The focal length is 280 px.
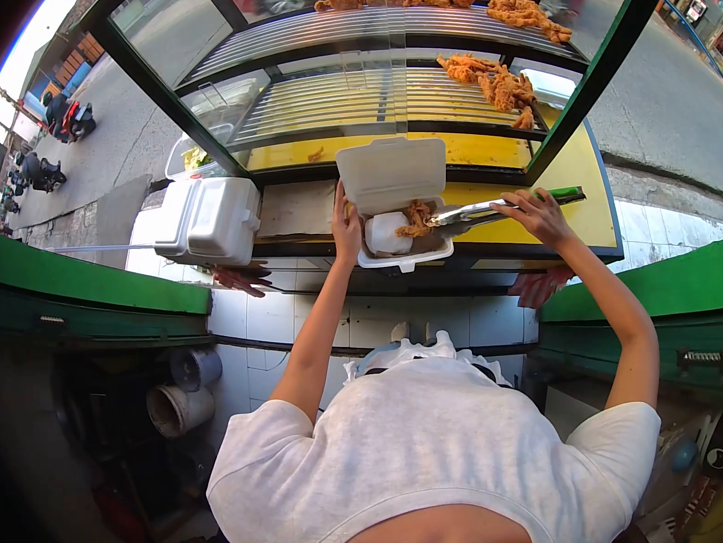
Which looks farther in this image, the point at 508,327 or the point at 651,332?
the point at 508,327

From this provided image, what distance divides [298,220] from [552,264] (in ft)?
2.063

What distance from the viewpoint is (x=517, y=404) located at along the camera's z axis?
8.32 inches

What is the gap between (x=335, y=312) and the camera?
1.553 ft

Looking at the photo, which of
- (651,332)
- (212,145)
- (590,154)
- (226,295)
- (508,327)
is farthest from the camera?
(226,295)

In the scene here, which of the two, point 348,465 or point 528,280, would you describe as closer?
point 348,465

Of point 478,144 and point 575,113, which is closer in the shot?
point 575,113

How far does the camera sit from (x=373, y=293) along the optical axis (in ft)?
4.363

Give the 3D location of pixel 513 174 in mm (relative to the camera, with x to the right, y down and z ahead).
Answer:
(334, -216, 538)

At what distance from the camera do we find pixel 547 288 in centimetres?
68.6

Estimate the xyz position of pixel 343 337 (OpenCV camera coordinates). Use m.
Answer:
(-0.093, 0.327, 1.385)

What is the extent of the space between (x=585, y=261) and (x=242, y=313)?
61.76 inches

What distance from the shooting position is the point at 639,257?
3.798 ft

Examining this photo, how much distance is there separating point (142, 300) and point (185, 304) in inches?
11.60

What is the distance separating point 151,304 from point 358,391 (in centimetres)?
125.5

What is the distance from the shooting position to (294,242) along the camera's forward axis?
1.940 feet

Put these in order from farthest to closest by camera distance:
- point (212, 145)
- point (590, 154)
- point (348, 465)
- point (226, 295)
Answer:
point (226, 295) > point (590, 154) > point (212, 145) > point (348, 465)

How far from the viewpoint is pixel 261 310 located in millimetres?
1473

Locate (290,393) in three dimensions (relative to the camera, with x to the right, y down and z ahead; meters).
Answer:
(-0.095, 0.157, 0.337)

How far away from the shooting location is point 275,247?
0.601m

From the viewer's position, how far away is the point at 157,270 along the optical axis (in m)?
1.669

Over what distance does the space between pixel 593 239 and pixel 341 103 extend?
68.1 cm

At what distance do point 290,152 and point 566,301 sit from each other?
1301 millimetres
